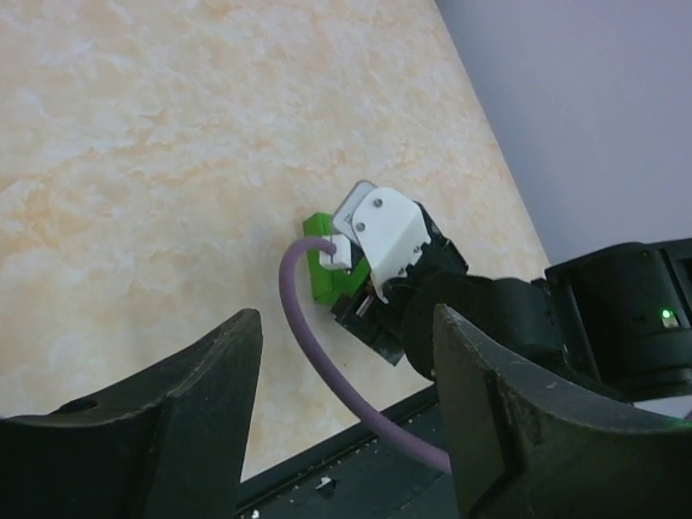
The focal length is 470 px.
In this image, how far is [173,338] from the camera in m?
0.344

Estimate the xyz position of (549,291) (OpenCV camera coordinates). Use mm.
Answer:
(119, 19, 274)

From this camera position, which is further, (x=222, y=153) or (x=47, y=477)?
(x=222, y=153)

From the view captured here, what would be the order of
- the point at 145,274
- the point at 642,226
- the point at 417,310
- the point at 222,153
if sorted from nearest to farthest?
the point at 417,310 < the point at 145,274 < the point at 222,153 < the point at 642,226

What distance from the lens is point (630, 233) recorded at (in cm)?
77.6

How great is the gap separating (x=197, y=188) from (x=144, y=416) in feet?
1.188

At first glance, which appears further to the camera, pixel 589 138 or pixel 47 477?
pixel 589 138

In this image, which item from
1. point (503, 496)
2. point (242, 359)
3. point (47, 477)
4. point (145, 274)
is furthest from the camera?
point (145, 274)

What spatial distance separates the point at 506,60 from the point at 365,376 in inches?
28.22

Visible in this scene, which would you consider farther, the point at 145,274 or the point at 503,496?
the point at 145,274

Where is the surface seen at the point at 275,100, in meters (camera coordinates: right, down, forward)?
(-0.077, -0.173, 0.509)

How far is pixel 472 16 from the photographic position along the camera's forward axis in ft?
3.039

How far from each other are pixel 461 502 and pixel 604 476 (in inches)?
2.63

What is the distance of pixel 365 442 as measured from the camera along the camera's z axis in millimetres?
421

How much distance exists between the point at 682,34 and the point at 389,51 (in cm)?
43.6

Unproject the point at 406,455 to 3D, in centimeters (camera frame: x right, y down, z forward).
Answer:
(5.7, 18.6, 44.3)

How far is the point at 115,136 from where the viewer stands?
0.371 m

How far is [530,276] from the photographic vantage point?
0.747 m

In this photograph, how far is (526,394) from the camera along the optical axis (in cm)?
7.9

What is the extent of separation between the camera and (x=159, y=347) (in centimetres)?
33.5

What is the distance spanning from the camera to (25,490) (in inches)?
1.83

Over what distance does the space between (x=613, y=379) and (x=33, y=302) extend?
0.348 m

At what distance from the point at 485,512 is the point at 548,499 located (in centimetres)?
3.1
